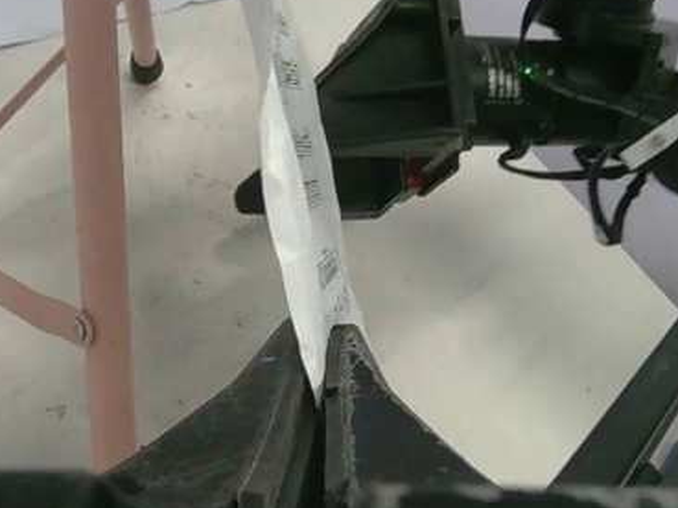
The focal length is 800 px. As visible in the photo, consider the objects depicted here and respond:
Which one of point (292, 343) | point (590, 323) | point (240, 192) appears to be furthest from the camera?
point (590, 323)

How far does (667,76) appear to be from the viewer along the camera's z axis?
38.9 cm

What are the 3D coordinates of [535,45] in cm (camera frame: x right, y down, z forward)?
(9.9, -10.6, 40.0)

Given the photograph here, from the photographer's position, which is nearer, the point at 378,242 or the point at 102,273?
the point at 102,273

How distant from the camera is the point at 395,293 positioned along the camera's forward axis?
50.2cm

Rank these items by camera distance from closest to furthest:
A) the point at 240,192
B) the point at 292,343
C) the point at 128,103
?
1. the point at 292,343
2. the point at 240,192
3. the point at 128,103

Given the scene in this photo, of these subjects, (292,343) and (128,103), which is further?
(128,103)

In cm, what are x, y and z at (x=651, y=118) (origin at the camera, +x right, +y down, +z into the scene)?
(14.8, -6.4, 37.4)

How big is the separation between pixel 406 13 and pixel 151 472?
0.29 meters

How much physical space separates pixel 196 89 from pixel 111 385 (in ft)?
1.09

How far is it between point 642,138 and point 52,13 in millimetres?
356

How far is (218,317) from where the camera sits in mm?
418

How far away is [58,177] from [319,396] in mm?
343

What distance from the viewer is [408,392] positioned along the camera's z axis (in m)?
0.46

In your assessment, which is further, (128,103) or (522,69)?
(128,103)

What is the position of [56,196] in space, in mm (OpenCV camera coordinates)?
(-145, -30, 411)

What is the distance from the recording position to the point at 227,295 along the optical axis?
1.411 feet

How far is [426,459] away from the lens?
0.08m

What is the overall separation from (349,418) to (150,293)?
32.3 cm

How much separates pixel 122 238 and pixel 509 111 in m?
0.23

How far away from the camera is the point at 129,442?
238 mm

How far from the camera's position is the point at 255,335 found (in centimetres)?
42.3

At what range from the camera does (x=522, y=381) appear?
515 millimetres
